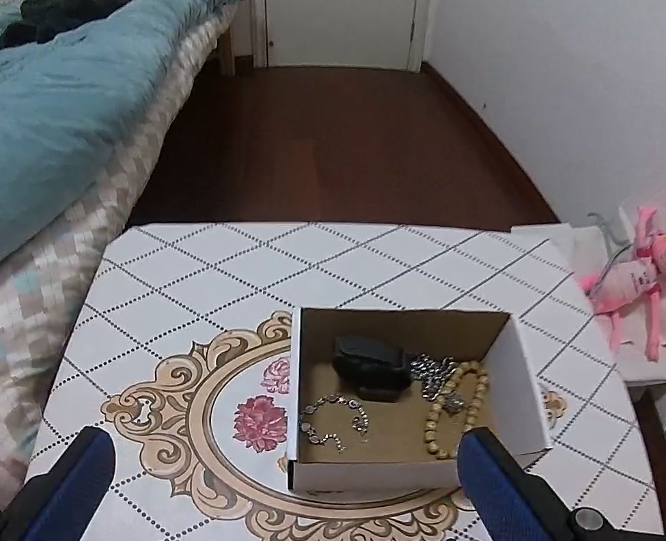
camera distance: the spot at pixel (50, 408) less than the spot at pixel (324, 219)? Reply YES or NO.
YES
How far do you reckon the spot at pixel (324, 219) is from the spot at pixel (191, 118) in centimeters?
87.2
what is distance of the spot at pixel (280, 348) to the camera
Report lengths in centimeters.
36.4
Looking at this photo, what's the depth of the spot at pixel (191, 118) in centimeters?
164.3
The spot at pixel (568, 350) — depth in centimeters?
38.7
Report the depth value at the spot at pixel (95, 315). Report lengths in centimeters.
36.6
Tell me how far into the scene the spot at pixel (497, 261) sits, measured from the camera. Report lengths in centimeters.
46.8
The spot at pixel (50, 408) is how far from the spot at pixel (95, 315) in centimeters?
10.6
